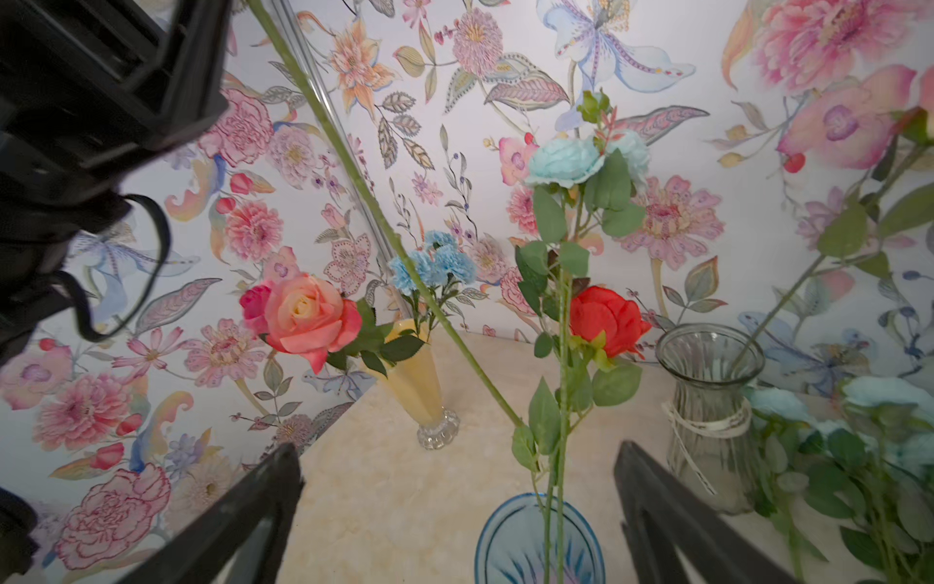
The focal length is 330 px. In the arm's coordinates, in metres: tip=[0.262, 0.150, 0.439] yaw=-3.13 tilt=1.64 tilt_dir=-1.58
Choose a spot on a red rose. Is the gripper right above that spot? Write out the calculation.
Red rose: at (607, 318)
Where the gripper would land: below the picture
Gap right in the picture ≈ 0.110 m
Gap up in the picture ≈ 0.202 m
Picture right, in the arm's axes = (cos(yaw), sin(yaw)) = (cos(-3.13), sin(-3.13)) = (-1.000, -0.012)
Picture up, in the arm's axes = (-sin(yaw), cos(yaw)) = (0.012, -1.000)
Move = gap right × picture right + gap up × picture up = 0.110 × (-1.000, -0.012) + 0.202 × (0.012, -1.000) = (-0.108, -0.203) m
Target = tip + move = (0.262, 0.150) + (-0.108, -0.203) = (0.154, -0.053) m
Distance to move = √((-0.108)² + (-0.203)²) = 0.230 m
Lined up (within 0.02 m)? 0.230 ≥ 0.02, so no
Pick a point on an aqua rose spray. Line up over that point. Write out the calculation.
Aqua rose spray: at (565, 162)
Where the gripper would land: below the picture
Gap right in the picture ≈ 0.102 m
Gap up in the picture ≈ 0.210 m
Picture right, in the arm's axes = (cos(yaw), sin(yaw)) = (cos(-3.13), sin(-3.13)) = (-1.000, -0.012)
Picture up, in the arm's axes = (-sin(yaw), cos(yaw)) = (0.012, -1.000)
Move = gap right × picture right + gap up × picture up = 0.102 × (-1.000, -0.012) + 0.210 × (0.012, -1.000) = (-0.099, -0.211) m
Target = tip + move = (0.262, 0.150) + (-0.099, -0.211) = (0.163, -0.061) m
Distance to move = √((-0.099)² + (-0.211)²) = 0.233 m
Already lined up (within 0.02 m)? 0.233 ≥ 0.02, so no
